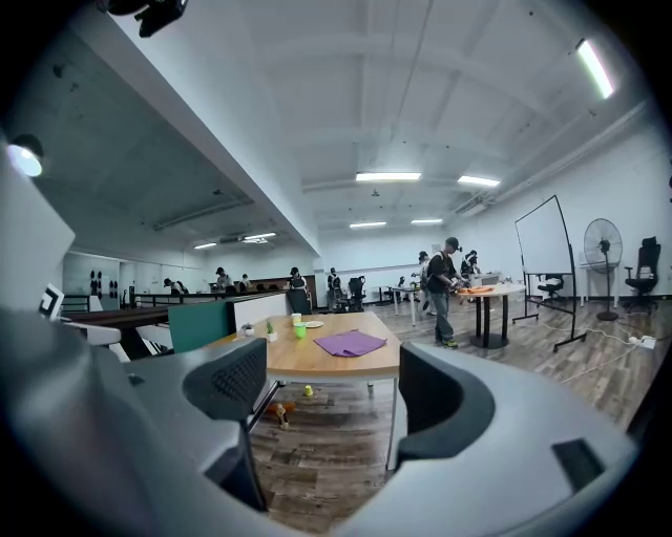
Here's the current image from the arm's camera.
<question>Depth estimate for the towel at pixel (351, 343), please. In cm, please. No need to be exact.</question>
<answer>74 cm</answer>
<question>Estimate how far from the lens the point at (386, 351) is. In cm, please. No need to be exact.</question>
<answer>61 cm</answer>
<question>Please report the distance between the lens and the point at (279, 325). In cm, please. No need to be exact.</question>
<answer>114 cm</answer>
